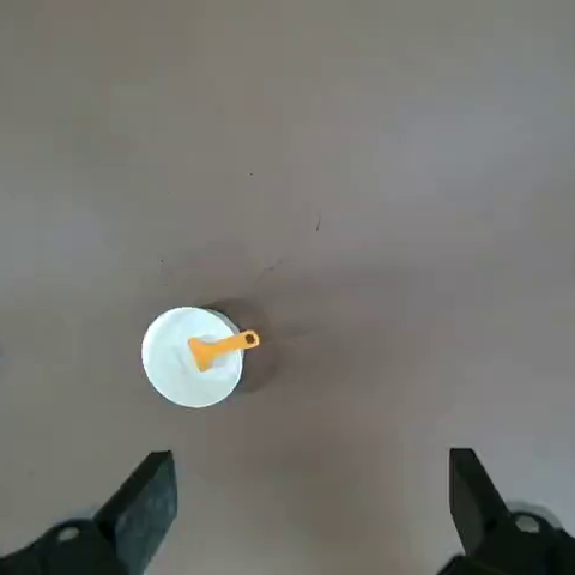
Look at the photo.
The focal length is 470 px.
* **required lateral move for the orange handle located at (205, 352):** left
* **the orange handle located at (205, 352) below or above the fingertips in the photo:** above
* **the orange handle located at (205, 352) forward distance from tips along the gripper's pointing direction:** 39.1 centimetres
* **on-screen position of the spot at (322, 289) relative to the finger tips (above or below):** above
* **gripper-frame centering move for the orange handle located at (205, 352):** 15.5 centimetres left / 6.7 centimetres down
